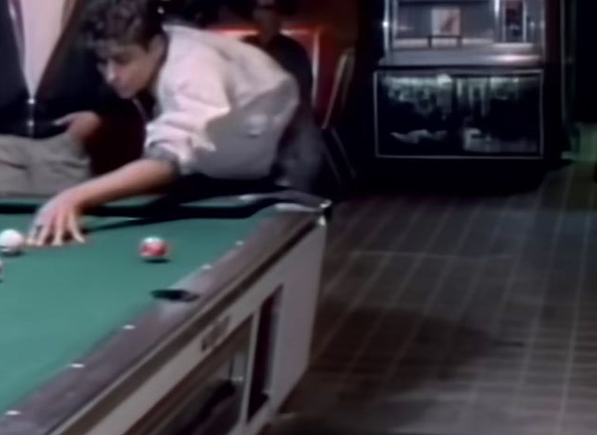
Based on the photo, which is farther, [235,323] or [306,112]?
[306,112]

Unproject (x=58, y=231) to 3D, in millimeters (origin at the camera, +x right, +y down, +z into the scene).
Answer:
(-589, 35, 3524)

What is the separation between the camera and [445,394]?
4795 mm

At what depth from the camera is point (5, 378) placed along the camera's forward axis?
231 centimetres

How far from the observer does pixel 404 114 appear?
28.4ft

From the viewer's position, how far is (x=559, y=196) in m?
8.54

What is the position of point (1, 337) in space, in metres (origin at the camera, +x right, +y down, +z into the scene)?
(-0.53, 0.22, 2.57)

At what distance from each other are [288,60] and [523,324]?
2900 mm

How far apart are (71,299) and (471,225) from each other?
5.08m

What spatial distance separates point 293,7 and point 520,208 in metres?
1.86

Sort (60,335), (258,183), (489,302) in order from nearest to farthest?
(60,335), (258,183), (489,302)

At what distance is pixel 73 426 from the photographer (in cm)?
203

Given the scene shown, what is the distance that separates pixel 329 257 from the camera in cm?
698

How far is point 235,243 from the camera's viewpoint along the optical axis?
3301 millimetres

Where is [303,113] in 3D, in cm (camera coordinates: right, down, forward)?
(2, -54, 755)

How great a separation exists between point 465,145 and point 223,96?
14.0 ft

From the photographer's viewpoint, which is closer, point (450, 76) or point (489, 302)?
point (489, 302)

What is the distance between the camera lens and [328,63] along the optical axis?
8705 millimetres

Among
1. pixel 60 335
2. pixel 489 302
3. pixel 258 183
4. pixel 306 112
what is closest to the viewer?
pixel 60 335

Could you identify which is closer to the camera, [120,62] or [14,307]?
[14,307]

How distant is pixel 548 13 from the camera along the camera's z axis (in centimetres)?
855

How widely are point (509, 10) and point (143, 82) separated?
13.8ft

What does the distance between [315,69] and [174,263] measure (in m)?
5.51
